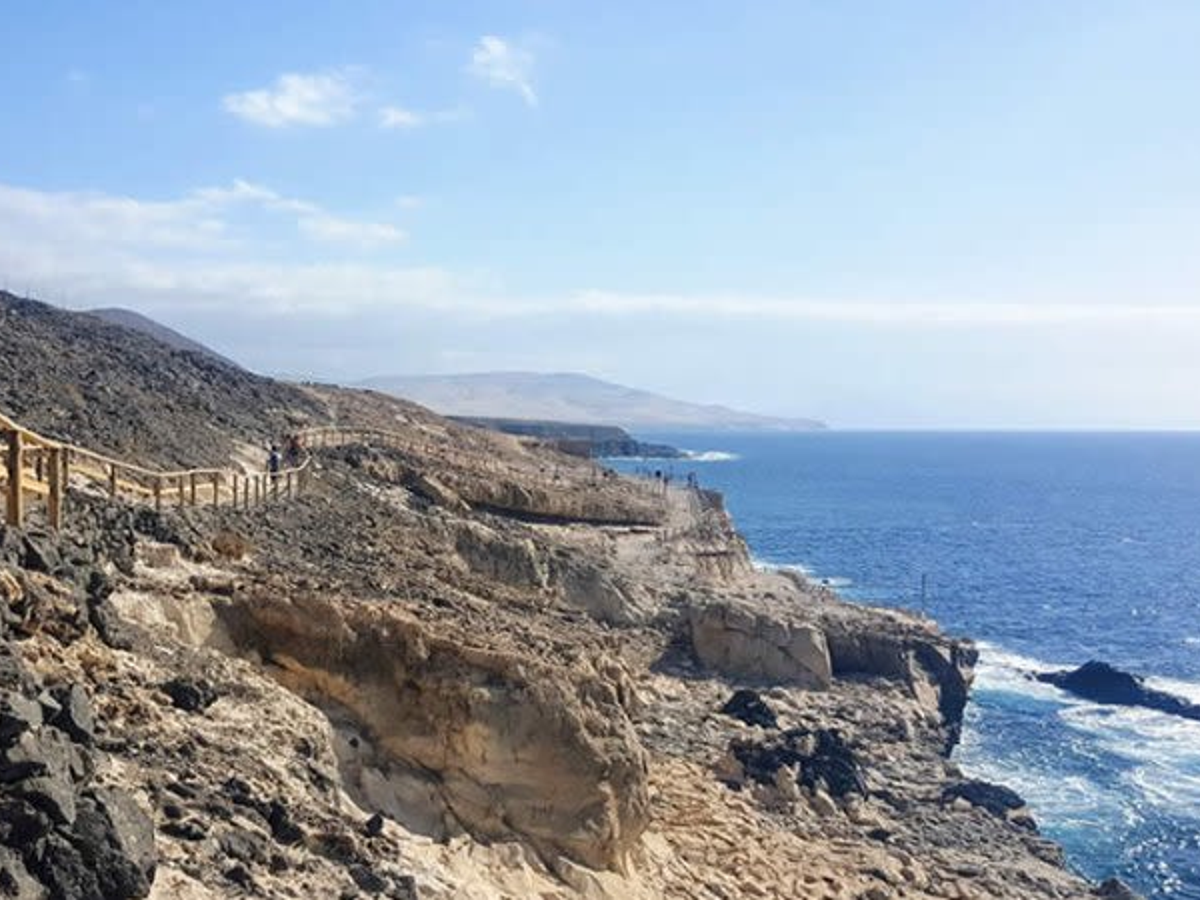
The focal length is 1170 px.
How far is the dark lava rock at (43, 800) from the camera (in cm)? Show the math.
Edges: (19, 782), (74, 820)
Actual size ~ 33.1 cm
Size in the image = sqrt((74 - 19)**2 + (820 - 782)**2) = 67 px
Distance = focal length * actual size / size in the image = 1170 * 33.1 / 67 = 578.0 cm
